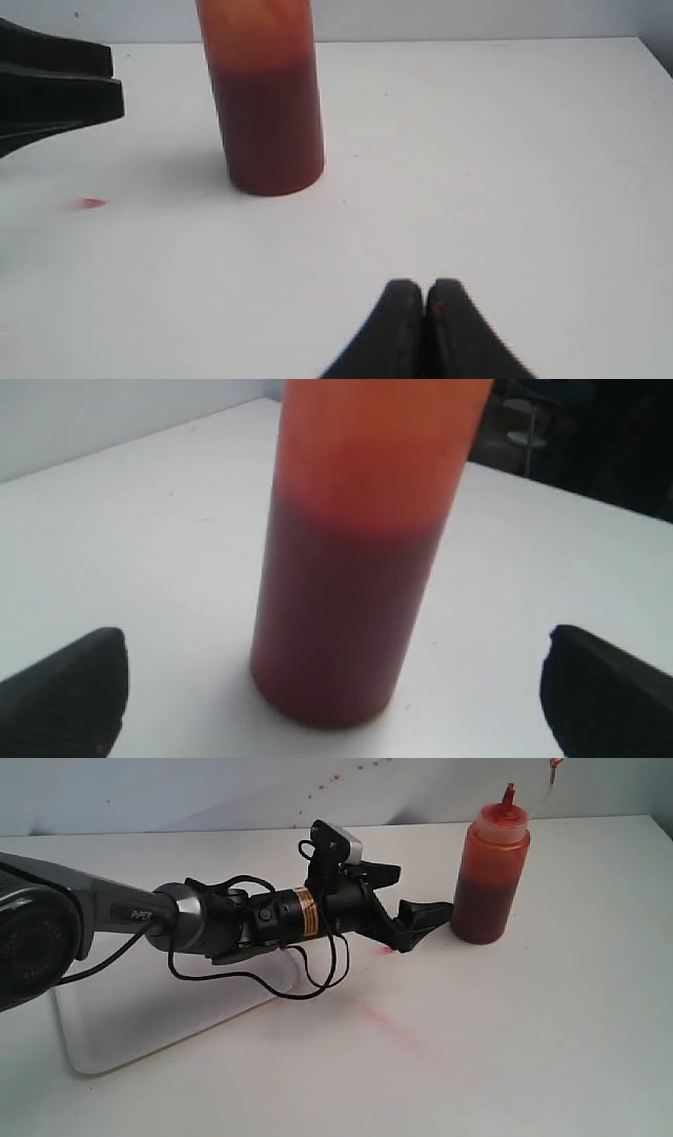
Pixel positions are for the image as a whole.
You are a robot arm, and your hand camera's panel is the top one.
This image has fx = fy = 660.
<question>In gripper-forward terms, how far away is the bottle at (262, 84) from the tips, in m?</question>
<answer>Close to 0.337 metres.</answer>
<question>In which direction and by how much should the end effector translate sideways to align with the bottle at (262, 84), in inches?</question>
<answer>Roughly 3.9 inches left for the bottle at (262, 84).</answer>
